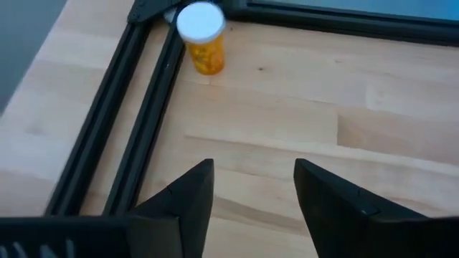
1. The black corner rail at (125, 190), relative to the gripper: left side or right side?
left
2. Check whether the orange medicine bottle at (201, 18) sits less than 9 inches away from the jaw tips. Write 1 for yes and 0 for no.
1
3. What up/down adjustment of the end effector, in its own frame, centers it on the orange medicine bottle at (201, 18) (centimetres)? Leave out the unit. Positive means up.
8.2
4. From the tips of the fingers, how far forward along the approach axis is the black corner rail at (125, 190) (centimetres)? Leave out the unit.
9.4
